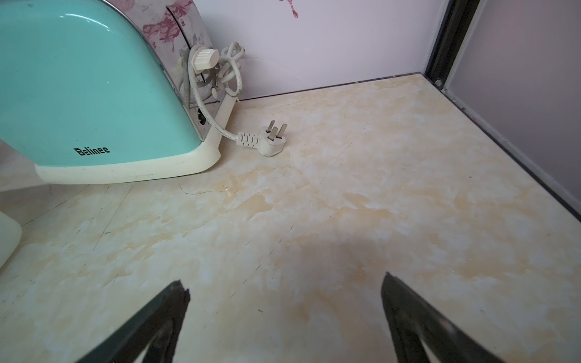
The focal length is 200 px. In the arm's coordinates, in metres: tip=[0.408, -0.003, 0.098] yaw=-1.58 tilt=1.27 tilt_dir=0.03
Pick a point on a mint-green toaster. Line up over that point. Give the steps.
Mint-green toaster: at (94, 94)
Spot straight below the gripper: (300, 333)
Gap right in the image ≈ -0.188 m
Gap up in the image ≈ 0.164 m
Image right, in the arm's axes = (cos(yaw), sin(yaw)) = (cos(-1.58), sin(-1.58)) = (-0.009, -1.000)
Image up, in the arm's axes = (-sin(yaw), cos(yaw)) = (1.000, -0.009)
Move = gap right * image right + gap up * image up = -0.188 * (-0.009, -1.000) + 0.164 * (1.000, -0.009) = (0.166, 0.187) m
Goal = tip + move = (0.408, -0.003) + (0.166, 0.187) = (0.574, 0.184) m
Length of the move = sqrt(0.166^2 + 0.187^2) = 0.250 m
Already lined up (within 0.02 m)? 0.250 >= 0.02, so no
